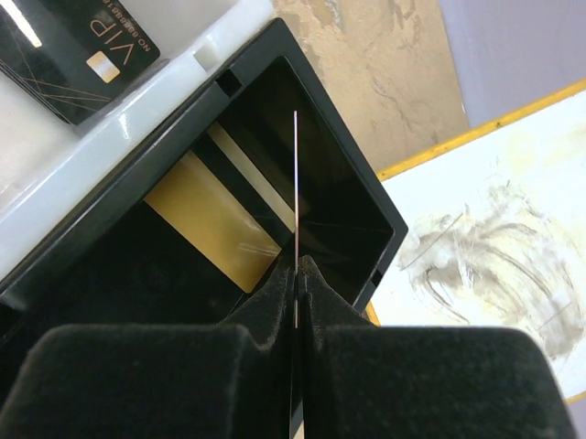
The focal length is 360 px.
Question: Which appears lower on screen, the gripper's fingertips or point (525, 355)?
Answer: point (525, 355)

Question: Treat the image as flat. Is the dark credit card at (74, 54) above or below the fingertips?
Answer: above

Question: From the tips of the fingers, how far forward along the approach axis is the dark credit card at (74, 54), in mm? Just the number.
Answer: 64

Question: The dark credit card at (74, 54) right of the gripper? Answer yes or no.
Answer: no

